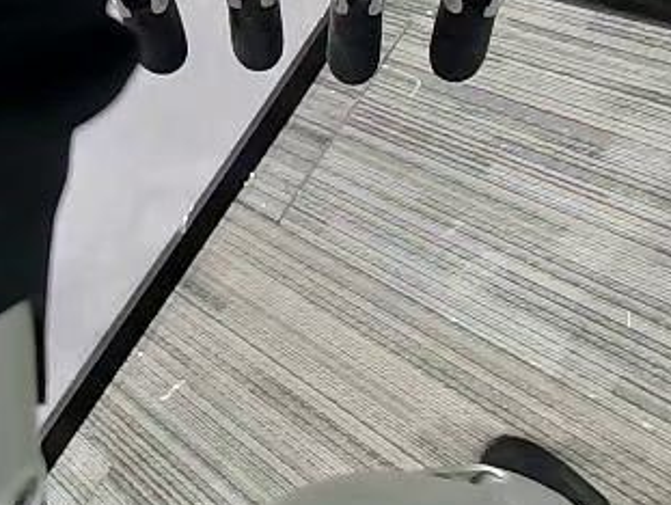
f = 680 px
the surface at (644, 59) depth (from camera) ... 69.5 cm
estimated depth of the surface at (497, 238) ... 68.8 cm
the surface at (65, 91) distance from viewpoint ... 6.9 cm
depth difference (the surface at (516, 91) farther than the surface at (587, 376)) ... 11.4 cm
